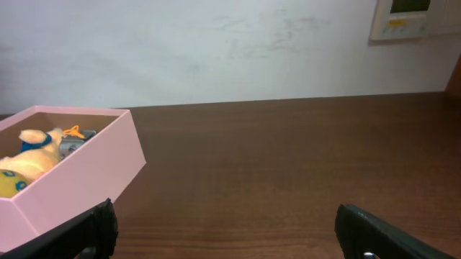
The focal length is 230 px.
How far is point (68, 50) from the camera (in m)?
0.560
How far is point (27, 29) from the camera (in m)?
0.538
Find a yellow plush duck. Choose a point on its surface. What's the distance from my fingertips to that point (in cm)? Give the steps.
Where the fingertips would meet: pixel (227, 214), depth ~ 9.5 cm
Yellow plush duck: pixel (37, 158), depth ~ 33.4 cm
Forward = object depth - fingertip depth = 33.4 - 9.5 = 23.9 cm
Right of the fingertips ~ -27.5 cm
Down from the fingertips ~ 0.9 cm
Distance = sqrt(forward**2 + right**2 + down**2) = sqrt(23.9**2 + (-27.5)**2 + 0.9**2) = 36.4 cm
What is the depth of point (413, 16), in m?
0.500
